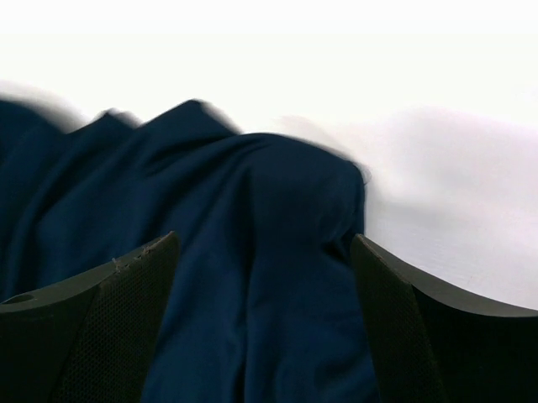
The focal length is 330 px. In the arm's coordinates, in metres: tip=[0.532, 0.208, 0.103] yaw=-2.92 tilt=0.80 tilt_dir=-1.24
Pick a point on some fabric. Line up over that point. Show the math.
Fabric: at (262, 325)
Where the gripper would land: (276, 224)
Offset right in the picture ≈ -0.011 m
Offset up in the picture ≈ -0.070 m
Picture right, in the arm's axes = (cos(yaw), sin(yaw)) = (cos(-2.92), sin(-2.92)) = (-0.976, -0.220)
Picture up, in the arm's axes = (-sin(yaw), cos(yaw)) = (0.220, -0.976)
Move = offset right × picture right + offset up × picture up = -0.011 × (-0.976, -0.220) + (-0.070) × (0.220, -0.976) = (-0.005, 0.071) m
Target = tip + move = (0.532, 0.208) + (-0.005, 0.071) = (0.527, 0.279) m
Length of the move = √((-0.005)² + 0.071²) = 0.071 m
Lined up before the move (within 0.02 m)? 0.071 ≥ 0.02, so no
